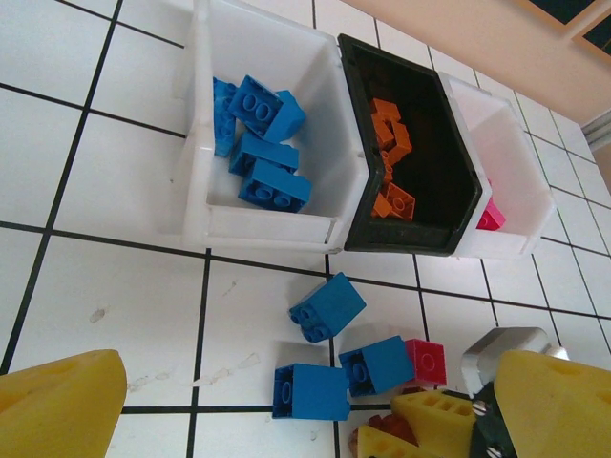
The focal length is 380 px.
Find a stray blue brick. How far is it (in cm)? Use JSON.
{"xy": [331, 305], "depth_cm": 26.6}
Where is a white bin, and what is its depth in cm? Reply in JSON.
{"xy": [239, 40], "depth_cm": 29.9}
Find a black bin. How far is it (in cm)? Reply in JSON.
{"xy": [437, 174], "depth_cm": 35.4}
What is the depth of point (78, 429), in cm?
7.7
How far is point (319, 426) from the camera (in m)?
0.258
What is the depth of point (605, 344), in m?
0.461
